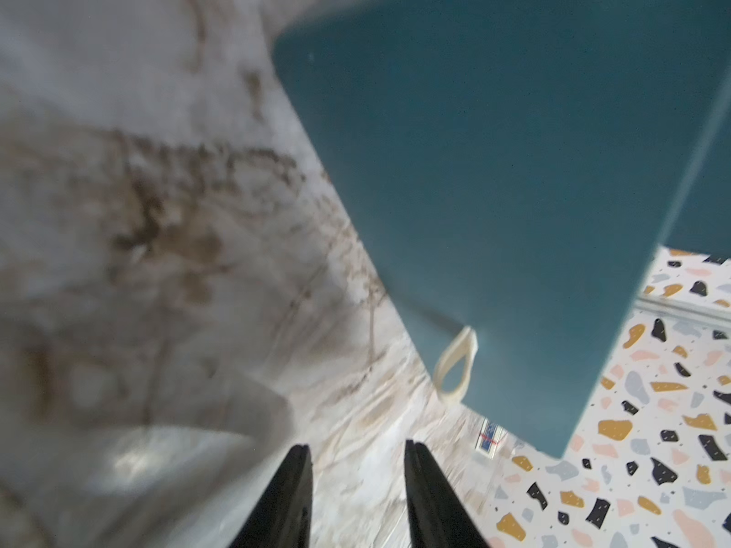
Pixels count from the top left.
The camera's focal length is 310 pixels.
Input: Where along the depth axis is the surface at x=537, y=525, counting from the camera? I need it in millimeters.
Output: 624mm from the camera.
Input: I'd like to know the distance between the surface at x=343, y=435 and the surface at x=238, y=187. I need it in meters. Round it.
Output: About 0.10m, straight-line.
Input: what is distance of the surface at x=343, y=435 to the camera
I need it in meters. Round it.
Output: Maybe 0.12m.
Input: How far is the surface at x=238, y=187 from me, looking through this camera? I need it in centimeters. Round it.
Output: I'd say 7cm.
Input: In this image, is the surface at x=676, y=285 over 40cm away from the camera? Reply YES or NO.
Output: YES
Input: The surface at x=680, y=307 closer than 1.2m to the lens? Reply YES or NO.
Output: YES
